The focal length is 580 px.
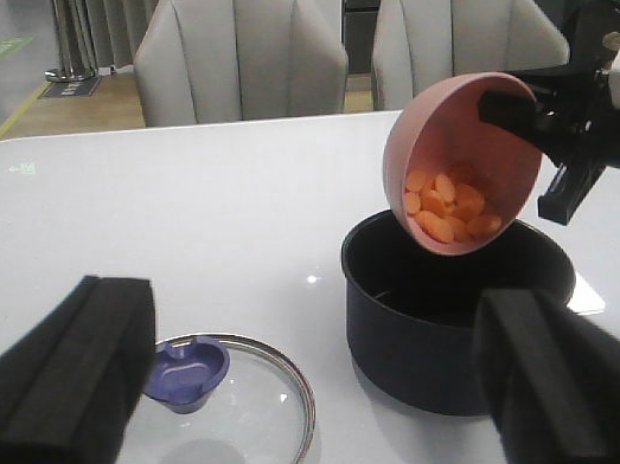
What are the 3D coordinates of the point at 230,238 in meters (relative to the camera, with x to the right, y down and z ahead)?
(-0.087, 0.007, 0.637)

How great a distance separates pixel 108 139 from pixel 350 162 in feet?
1.235

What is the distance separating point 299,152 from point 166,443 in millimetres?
507

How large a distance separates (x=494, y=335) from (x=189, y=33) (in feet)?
4.389

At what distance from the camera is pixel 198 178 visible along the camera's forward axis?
2.519 ft

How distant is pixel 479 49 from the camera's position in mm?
1412

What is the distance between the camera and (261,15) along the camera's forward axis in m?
1.347

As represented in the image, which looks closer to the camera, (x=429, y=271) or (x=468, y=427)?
(x=468, y=427)

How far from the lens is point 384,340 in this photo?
40.7 centimetres

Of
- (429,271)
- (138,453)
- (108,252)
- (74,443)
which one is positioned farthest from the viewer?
(108,252)

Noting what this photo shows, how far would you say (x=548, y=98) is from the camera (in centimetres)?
38.9

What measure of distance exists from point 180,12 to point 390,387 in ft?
3.667

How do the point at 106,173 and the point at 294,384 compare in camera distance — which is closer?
the point at 294,384

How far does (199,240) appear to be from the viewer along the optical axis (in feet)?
2.079

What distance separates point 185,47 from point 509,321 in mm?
1334

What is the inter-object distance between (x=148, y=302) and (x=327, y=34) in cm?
130.0

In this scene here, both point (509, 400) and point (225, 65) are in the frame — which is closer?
point (509, 400)

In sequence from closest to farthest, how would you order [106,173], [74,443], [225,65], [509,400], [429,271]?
[74,443], [509,400], [429,271], [106,173], [225,65]

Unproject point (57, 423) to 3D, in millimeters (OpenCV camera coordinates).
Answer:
(-30, 23, 73)

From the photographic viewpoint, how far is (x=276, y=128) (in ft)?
3.017

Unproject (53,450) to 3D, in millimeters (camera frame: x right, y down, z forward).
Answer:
(-30, 25, 71)

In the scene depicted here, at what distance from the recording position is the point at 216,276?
0.576 metres

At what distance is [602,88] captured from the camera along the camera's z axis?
0.354 metres
